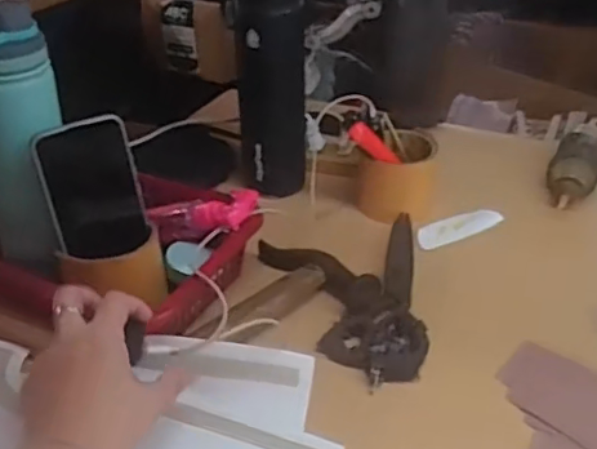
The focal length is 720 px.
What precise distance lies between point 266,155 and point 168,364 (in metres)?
0.326

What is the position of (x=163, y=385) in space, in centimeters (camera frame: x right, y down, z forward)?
(-9.2, 11.0, 48.5)

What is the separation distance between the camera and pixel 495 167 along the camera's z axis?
82.3 centimetres

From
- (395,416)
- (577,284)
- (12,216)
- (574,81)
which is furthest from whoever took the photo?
(574,81)

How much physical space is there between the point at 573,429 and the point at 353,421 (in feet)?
0.522

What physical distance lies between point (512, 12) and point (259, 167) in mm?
2126

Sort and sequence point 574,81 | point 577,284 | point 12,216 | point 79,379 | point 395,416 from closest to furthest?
point 79,379
point 395,416
point 12,216
point 577,284
point 574,81

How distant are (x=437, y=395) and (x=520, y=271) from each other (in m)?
0.183

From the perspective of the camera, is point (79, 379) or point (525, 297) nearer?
point (79, 379)

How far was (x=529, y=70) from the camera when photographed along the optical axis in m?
2.386

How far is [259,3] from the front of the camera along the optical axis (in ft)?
2.292

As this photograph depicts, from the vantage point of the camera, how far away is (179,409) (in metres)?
0.499

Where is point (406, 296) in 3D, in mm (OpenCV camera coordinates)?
(98, 65, 652)

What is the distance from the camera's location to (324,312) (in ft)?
2.067

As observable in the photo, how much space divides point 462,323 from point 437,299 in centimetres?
3.3

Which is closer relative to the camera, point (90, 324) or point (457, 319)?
point (90, 324)

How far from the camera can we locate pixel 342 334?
611 mm

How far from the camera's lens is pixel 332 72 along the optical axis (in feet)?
4.000

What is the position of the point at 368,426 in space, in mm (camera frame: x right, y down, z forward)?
(52, 152, 539)

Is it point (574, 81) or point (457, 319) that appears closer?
point (457, 319)

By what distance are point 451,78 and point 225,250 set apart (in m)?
1.697

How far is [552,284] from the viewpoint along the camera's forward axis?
66.9 centimetres

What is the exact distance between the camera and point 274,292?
0.633 metres
